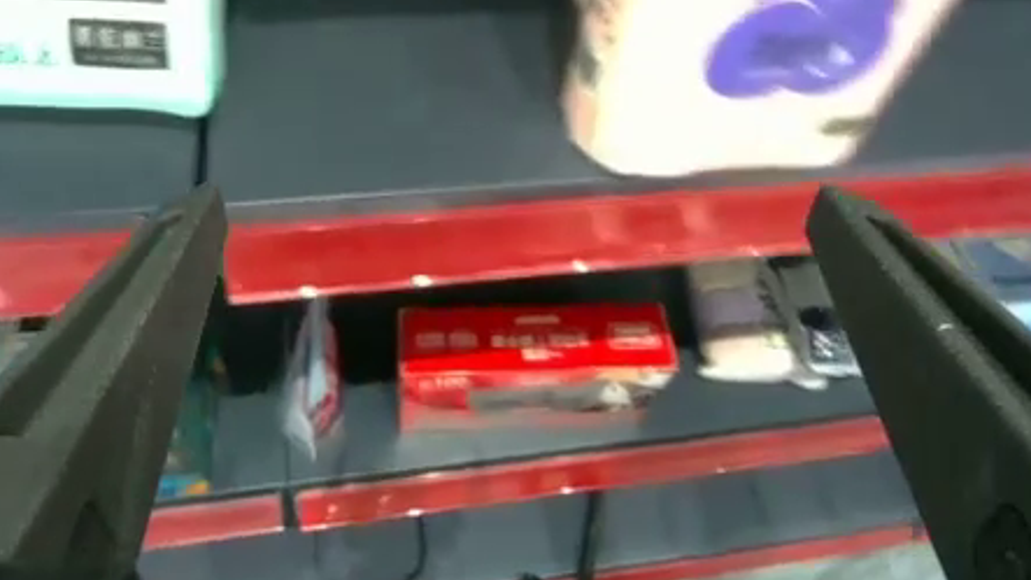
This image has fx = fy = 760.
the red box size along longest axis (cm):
23.6
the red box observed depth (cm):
63.4
